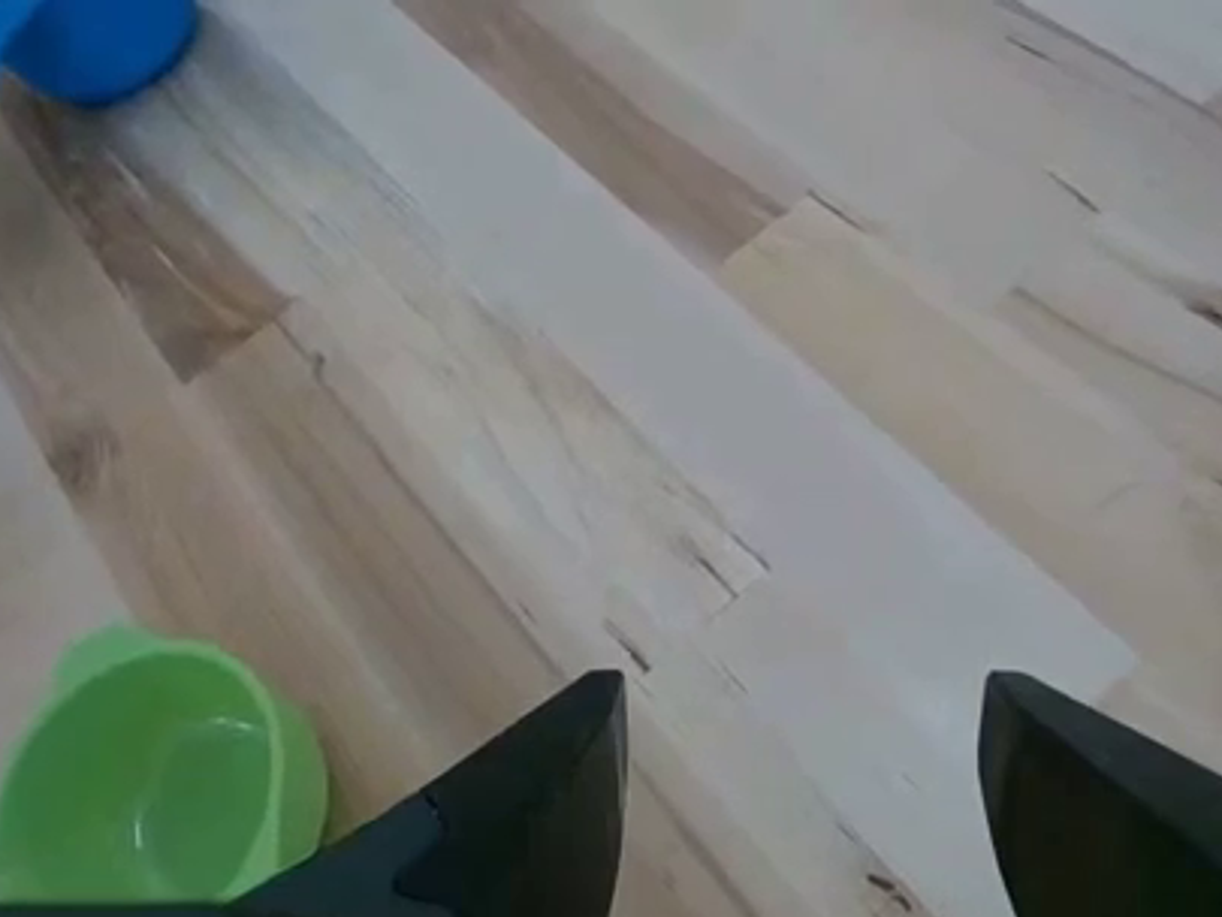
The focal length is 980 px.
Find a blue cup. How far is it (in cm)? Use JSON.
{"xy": [89, 46], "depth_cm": 32.6}
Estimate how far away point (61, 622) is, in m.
0.260
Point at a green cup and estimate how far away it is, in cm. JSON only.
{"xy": [164, 797], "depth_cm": 22.7}
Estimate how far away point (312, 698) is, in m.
0.240
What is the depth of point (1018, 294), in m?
0.254
